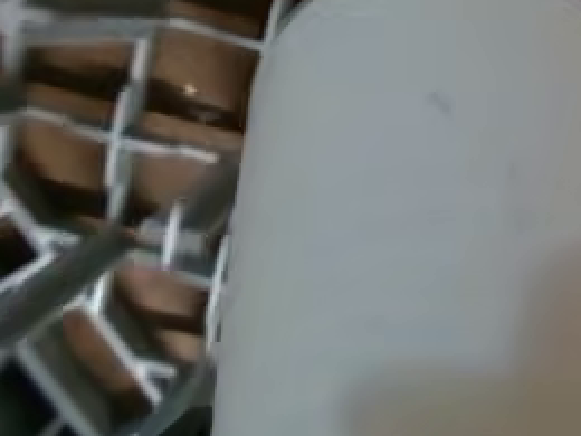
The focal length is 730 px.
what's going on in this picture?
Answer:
it's a blurry close-up of a smooth, pale grey-white surface with a rounded corner, next to a grey rack or lattice with brown showing through the gaps.
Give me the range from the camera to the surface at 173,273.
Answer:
I'd say 26.2 cm.
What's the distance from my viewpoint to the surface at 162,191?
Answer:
Maybe 25.2 cm.
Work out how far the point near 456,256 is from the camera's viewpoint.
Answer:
I'd estimate 7.5 cm.
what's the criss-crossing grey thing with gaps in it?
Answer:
some kind of rack or lattice
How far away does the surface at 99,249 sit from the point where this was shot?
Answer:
The depth is 24.0 cm.
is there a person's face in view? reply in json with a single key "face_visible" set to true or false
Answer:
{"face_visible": false}
